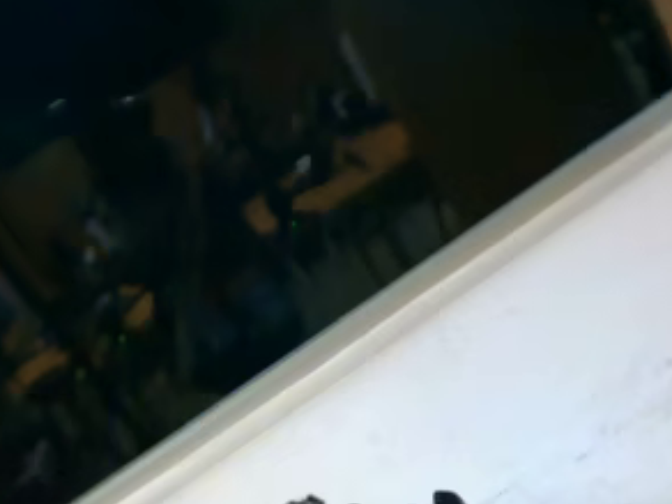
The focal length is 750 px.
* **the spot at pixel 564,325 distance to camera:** 70.2 cm
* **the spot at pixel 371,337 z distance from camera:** 66.2 cm
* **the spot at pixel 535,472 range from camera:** 72.4 cm
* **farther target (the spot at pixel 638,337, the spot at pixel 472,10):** the spot at pixel 472,10
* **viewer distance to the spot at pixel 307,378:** 65.6 cm
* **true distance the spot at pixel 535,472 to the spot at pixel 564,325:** 15.2 cm
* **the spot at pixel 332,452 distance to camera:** 66.9 cm
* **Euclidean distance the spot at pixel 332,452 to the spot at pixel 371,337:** 11.1 cm
